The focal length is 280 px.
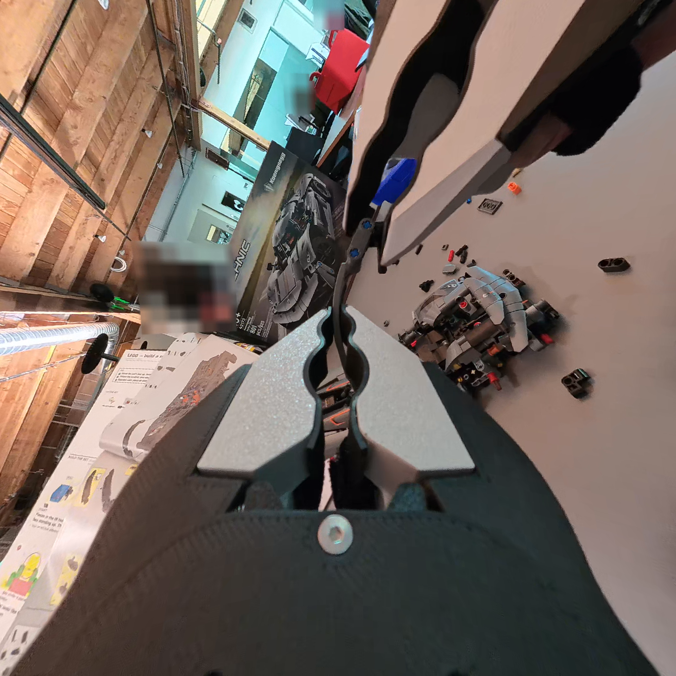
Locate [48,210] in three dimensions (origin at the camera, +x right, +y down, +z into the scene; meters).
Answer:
(-3.554, -1.572, 3.484)

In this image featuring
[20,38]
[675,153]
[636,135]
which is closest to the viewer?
[675,153]

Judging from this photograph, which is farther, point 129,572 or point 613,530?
point 613,530

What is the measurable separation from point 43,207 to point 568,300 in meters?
5.214

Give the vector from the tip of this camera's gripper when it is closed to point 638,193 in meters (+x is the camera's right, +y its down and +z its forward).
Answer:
(0.227, -0.093, 0.063)

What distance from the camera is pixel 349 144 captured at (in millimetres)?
2341

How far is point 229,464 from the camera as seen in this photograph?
64 millimetres

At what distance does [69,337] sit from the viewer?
3908 millimetres

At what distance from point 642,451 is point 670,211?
163 millimetres

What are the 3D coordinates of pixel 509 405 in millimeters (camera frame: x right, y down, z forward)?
(146, 57, 241)

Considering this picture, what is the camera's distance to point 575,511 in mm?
182

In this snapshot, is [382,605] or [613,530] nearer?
[382,605]

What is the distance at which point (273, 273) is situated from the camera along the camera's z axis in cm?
59.3

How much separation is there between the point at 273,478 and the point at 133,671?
3.3 cm

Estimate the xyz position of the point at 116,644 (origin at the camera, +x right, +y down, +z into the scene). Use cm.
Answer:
(-3.0, 4.1, 3.8)

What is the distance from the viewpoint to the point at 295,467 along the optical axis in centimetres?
6.9

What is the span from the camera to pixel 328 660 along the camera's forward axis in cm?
3.7

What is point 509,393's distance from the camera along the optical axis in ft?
0.803

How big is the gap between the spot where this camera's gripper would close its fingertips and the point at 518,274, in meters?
0.223

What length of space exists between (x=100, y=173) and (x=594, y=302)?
6575 mm

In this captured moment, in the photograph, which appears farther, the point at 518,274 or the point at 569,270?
the point at 518,274

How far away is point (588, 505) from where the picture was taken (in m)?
0.178

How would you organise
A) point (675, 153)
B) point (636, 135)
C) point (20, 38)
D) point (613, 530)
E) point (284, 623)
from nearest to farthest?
point (284, 623)
point (613, 530)
point (675, 153)
point (636, 135)
point (20, 38)

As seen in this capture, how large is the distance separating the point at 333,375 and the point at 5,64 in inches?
162.82

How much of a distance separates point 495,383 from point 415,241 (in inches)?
6.77

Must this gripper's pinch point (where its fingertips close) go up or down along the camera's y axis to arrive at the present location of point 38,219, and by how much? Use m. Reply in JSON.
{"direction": "up", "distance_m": 1.424}

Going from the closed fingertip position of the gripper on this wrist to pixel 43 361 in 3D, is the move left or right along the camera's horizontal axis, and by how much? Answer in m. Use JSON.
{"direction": "left", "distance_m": 4.739}
